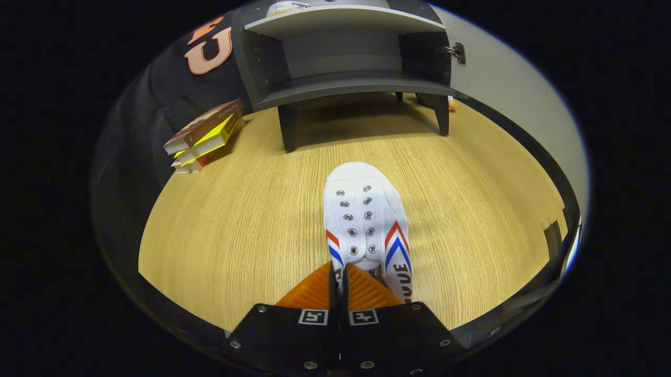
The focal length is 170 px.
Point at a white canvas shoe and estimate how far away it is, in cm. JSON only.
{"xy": [364, 213], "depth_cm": 14.7}
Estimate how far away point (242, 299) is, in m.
0.135
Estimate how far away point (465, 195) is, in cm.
19.1
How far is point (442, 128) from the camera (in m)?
0.272
